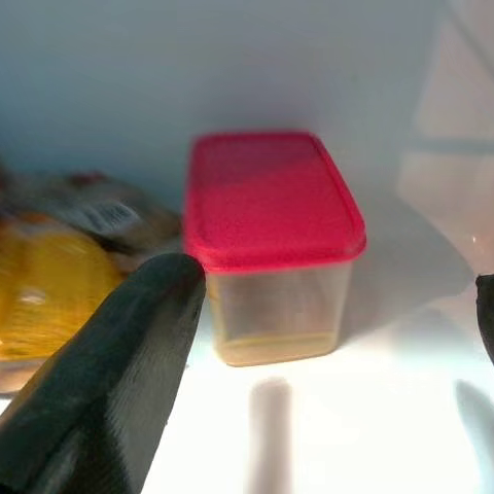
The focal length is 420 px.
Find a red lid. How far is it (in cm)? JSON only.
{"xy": [271, 205], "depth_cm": 15.1}
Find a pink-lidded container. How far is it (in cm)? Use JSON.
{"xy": [275, 231], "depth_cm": 14.0}
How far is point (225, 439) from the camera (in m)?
0.136
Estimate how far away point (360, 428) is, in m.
0.141
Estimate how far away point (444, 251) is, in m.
0.207
